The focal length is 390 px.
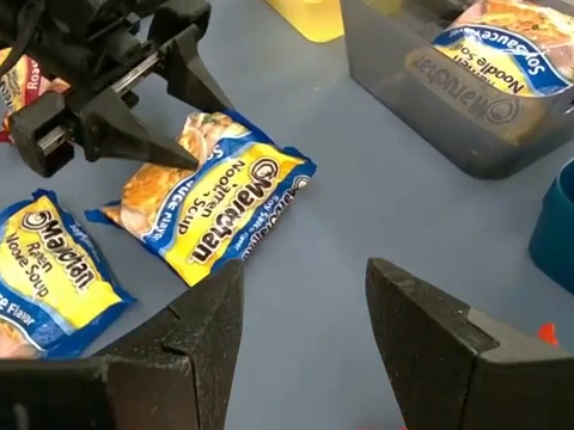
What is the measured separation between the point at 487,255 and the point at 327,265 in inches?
3.90

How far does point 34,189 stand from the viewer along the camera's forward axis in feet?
1.086

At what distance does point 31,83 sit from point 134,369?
1.328 ft

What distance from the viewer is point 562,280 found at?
22.1 centimetres

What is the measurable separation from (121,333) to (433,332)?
8.83 inches

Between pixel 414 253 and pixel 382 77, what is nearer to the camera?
pixel 414 253

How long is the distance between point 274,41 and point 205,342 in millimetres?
404

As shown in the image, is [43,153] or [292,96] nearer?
[43,153]

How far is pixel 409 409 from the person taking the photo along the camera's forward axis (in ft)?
0.277

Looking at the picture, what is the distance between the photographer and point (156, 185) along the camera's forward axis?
0.269 meters

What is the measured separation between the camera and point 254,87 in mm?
371

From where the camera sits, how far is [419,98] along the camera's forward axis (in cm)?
28.5

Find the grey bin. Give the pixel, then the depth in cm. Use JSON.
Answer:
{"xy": [496, 108], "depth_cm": 22.8}

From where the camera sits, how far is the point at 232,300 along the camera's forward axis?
3.30 inches

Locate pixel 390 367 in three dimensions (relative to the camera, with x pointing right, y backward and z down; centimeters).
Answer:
(2.5, -9.3, 3.6)

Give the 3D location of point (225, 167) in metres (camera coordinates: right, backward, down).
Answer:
(-0.042, -0.265, -0.032)

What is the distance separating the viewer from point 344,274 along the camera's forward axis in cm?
24.8

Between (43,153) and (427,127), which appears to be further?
(427,127)
